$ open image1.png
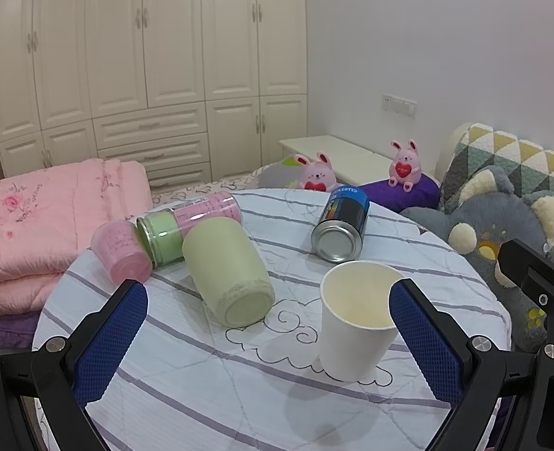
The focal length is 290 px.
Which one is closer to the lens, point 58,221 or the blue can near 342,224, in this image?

The blue can near 342,224.

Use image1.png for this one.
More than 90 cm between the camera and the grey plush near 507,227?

No.

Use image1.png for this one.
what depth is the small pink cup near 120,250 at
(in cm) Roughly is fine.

30 cm.

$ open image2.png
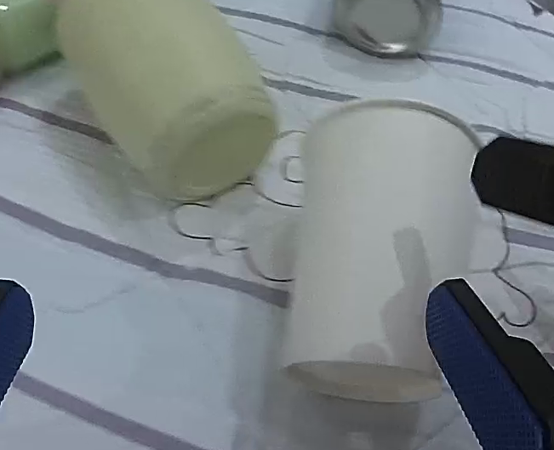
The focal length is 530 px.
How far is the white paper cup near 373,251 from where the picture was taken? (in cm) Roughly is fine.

15 cm.

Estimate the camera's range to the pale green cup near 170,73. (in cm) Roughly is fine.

19 cm.

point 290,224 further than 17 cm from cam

Yes.

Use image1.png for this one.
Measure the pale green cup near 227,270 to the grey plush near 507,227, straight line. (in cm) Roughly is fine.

74 cm.

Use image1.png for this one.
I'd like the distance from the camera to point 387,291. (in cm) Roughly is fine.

23 cm.

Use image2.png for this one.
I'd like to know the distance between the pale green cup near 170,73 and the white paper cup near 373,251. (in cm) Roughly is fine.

10 cm.

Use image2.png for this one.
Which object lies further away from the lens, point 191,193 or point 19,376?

Point 191,193.

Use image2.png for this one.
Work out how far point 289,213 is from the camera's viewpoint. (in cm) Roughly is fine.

23 cm.

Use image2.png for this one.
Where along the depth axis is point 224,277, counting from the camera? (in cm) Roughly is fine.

20 cm.

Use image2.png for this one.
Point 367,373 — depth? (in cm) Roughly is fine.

14 cm.

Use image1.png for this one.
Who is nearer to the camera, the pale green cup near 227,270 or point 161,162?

The pale green cup near 227,270.

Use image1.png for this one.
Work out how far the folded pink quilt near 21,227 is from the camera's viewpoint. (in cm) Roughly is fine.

68 cm.

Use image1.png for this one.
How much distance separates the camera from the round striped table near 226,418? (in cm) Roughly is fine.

19 cm.

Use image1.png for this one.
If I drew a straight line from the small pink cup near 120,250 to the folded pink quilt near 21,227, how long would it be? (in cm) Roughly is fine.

75 cm.

